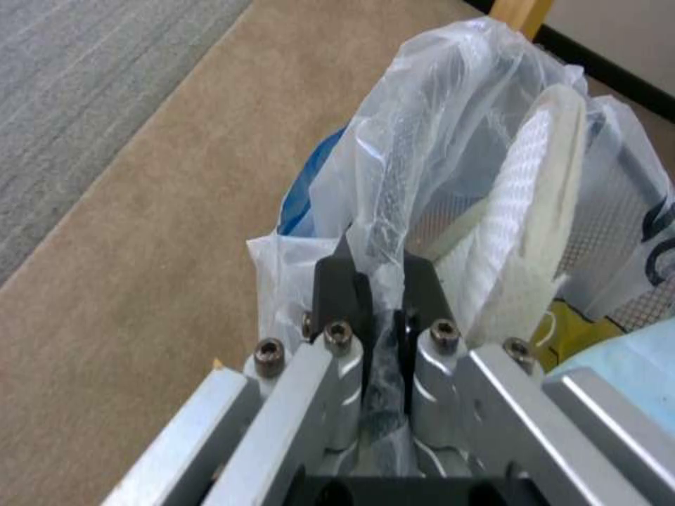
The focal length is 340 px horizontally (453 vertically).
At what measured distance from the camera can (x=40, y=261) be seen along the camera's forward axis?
1.546 feet

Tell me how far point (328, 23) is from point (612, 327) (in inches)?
33.10

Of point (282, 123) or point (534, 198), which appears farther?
point (282, 123)

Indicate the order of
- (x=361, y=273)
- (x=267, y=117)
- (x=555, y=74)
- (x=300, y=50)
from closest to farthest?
1. (x=361, y=273)
2. (x=555, y=74)
3. (x=267, y=117)
4. (x=300, y=50)

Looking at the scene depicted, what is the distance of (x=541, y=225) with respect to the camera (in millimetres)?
117

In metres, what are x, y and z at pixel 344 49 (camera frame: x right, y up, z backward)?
(0.020, 0.377, -0.838)

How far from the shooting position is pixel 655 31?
95.5 centimetres

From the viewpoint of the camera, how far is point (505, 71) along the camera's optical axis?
140 mm

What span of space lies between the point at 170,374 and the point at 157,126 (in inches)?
13.87

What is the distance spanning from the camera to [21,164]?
0.528m

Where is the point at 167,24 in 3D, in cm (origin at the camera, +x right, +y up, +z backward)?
(-36.7, 37.6, -73.9)

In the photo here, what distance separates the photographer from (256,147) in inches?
25.17

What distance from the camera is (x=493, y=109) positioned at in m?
0.148

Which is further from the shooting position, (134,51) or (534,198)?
(134,51)

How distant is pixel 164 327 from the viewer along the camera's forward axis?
471 millimetres

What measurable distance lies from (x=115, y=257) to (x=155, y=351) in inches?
5.13

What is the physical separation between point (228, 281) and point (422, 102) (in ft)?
1.464

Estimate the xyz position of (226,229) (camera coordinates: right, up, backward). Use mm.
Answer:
(-178, 31, -555)

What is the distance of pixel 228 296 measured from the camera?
0.509m

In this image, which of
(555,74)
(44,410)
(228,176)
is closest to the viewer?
(555,74)

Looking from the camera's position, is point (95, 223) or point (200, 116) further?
point (200, 116)

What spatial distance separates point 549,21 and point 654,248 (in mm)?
1103

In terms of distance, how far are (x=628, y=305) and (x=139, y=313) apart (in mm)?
521
